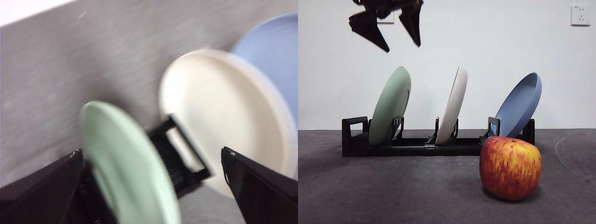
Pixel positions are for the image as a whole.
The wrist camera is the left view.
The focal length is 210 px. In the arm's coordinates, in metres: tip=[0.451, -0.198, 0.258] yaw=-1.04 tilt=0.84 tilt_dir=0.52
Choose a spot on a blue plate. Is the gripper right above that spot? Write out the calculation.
Blue plate: at (274, 56)
Going straight down, the gripper lands at: (152, 174)
Gap right in the image ≈ 0.196 m
Gap up in the image ≈ 0.195 m
Image right, in the arm's axes = (cos(yaw), sin(yaw)) = (cos(-1.04), sin(-1.04)) = (0.506, -0.862)
Image up, in the arm's axes = (-sin(yaw), cos(yaw)) = (0.862, 0.506)
Move = gap right * image right + gap up * image up = 0.196 * (0.506, -0.862) + 0.195 * (0.862, 0.506) = (0.267, -0.070) m
Target = tip + move = (0.451, -0.198) + (0.267, -0.070) = (0.718, -0.268) m
Length of the move = sqrt(0.267^2 + (-0.070)^2) = 0.276 m
Lined up (within 0.02 m)? 0.276 >= 0.02, so no
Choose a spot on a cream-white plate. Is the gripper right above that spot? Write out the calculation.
Cream-white plate: at (223, 117)
Going straight down, the gripper lands at: (152, 174)
Gap right in the image ≈ 0.096 m
Gap up in the image ≈ 0.087 m
Image right, in the arm's axes = (cos(yaw), sin(yaw)) = (cos(-1.04), sin(-1.04)) = (0.506, -0.862)
Image up, in the arm's axes = (-sin(yaw), cos(yaw)) = (0.862, 0.506)
Move = gap right * image right + gap up * image up = 0.096 * (0.506, -0.862) + 0.087 * (0.862, 0.506) = (0.124, -0.039) m
Target = tip + move = (0.451, -0.198) + (0.124, -0.039) = (0.575, -0.237) m
Length of the move = sqrt(0.124^2 + (-0.039)^2) = 0.130 m
Lined up (within 0.02 m)? 0.130 >= 0.02, so no
